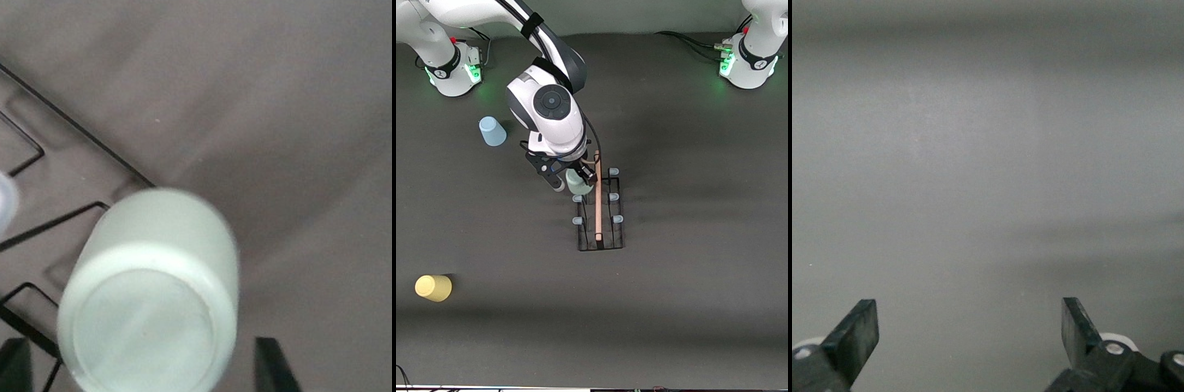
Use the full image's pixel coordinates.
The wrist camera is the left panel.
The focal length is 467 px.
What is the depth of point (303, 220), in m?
0.299
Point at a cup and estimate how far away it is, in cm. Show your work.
Location: (149, 318)
Edge pixels: (74, 269), (235, 337)
Span in the image = sqrt((235 - 74)**2 + (337 - 269)**2) = 175 px
True span ~ 5.5 cm
Depth = focal length * true span / span in the image = 467 * 5.5 / 175 = 14.7 cm
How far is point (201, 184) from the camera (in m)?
0.295
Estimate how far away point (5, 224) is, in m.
0.141
